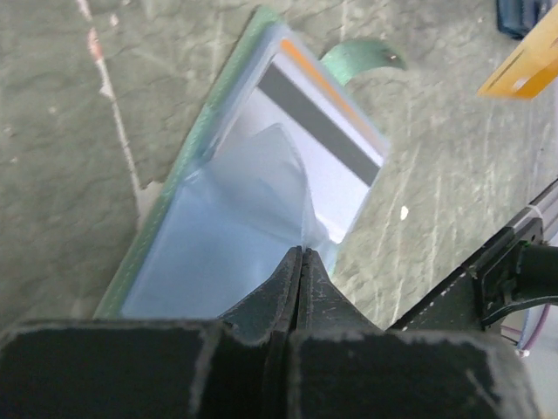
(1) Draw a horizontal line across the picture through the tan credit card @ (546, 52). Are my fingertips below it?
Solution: yes
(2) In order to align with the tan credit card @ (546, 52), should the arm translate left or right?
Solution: right
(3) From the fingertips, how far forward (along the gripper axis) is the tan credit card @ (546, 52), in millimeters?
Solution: 102 mm
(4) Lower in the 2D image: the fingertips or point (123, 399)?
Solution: point (123, 399)
